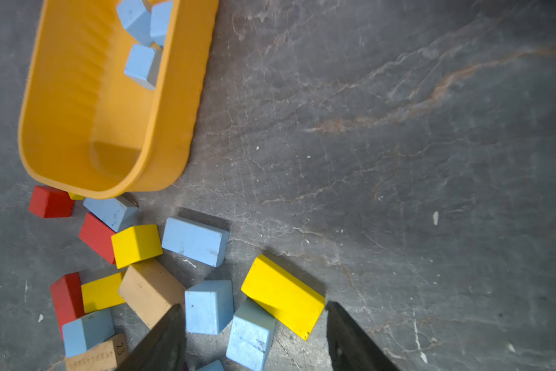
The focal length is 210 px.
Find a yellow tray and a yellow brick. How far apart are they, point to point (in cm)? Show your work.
Yellow tray: at (171, 116), depth: about 17.2 cm
Yellow brick: at (281, 296), depth: about 16.6 cm
Difference in the image plane: about 15.8 cm
Depth difference = 17.2 - 16.6 = 0.6 cm
Distance = sqrt(difference in the image plane^2 + depth difference^2) = sqrt(15.8^2 + 0.6^2) = 15.8 cm
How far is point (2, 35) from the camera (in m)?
0.354
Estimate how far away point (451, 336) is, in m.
0.143
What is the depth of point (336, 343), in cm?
8.3
